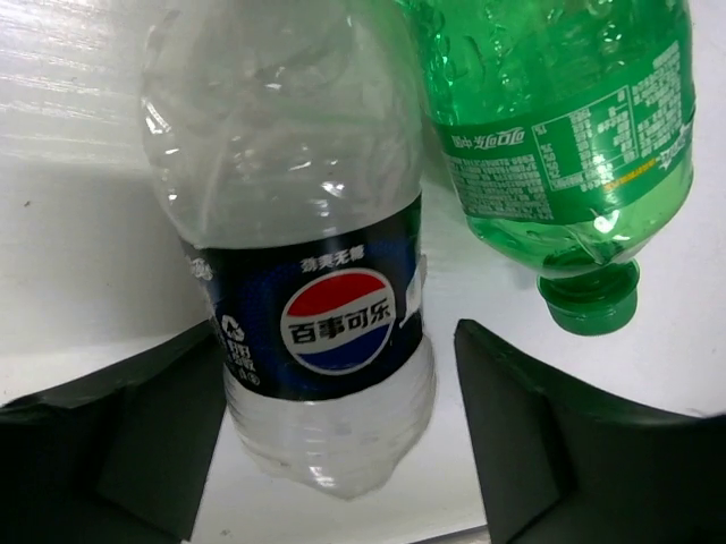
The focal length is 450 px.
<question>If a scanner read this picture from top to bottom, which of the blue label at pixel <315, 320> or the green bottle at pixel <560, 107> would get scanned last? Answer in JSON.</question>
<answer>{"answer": "the blue label"}</answer>
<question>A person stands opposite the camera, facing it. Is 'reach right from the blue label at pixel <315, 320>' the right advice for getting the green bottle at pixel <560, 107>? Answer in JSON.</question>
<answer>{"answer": "no"}</answer>
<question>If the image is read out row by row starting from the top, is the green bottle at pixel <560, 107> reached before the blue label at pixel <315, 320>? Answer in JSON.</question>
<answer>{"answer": "yes"}</answer>
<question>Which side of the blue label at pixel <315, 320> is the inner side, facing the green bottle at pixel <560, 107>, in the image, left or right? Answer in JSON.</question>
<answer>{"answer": "right"}</answer>
